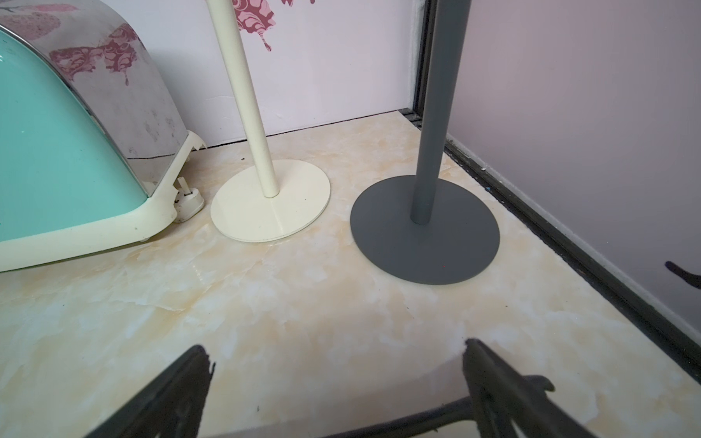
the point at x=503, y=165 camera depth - 0.377 m
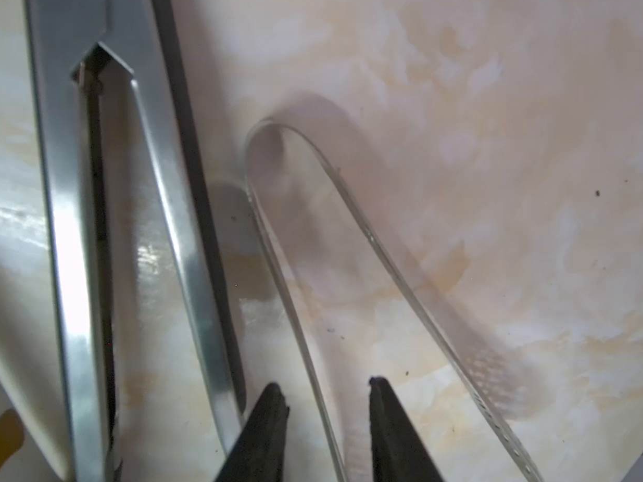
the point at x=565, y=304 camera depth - 0.158 m
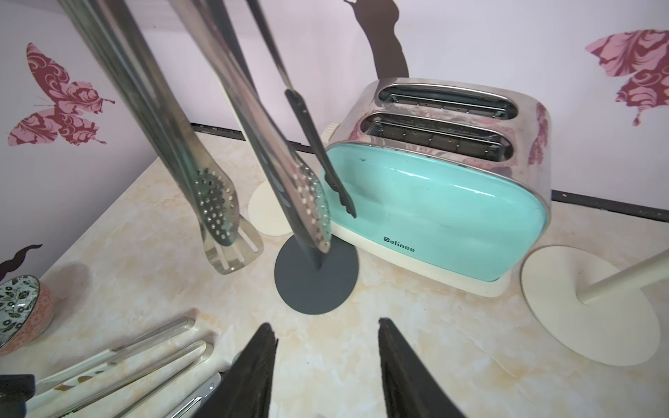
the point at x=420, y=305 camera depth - 0.335 m
